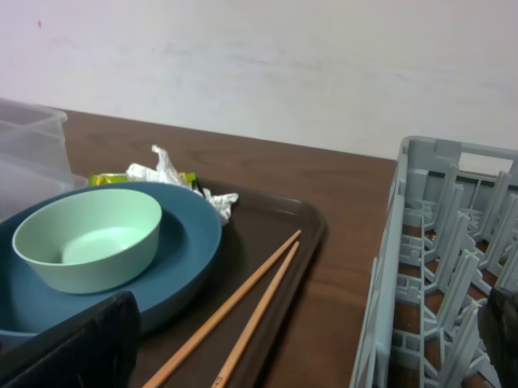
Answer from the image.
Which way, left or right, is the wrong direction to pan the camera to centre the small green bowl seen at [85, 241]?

right

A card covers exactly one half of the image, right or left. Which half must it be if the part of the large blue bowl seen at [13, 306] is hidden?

left

